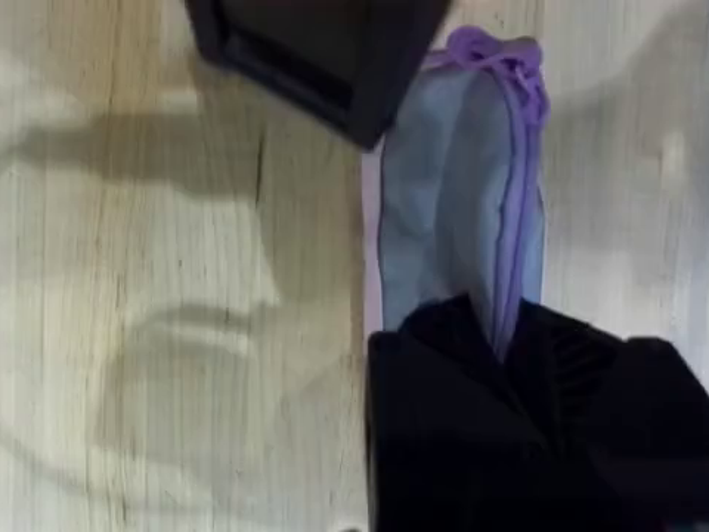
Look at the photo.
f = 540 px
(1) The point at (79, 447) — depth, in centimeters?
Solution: around 25.0cm
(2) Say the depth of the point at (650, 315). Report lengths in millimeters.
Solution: around 294mm
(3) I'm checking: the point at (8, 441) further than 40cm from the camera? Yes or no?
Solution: no
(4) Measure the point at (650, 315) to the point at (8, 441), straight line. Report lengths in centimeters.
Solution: around 32.8cm
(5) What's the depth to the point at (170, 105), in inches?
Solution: around 9.6in
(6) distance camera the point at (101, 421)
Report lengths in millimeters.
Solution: around 250mm
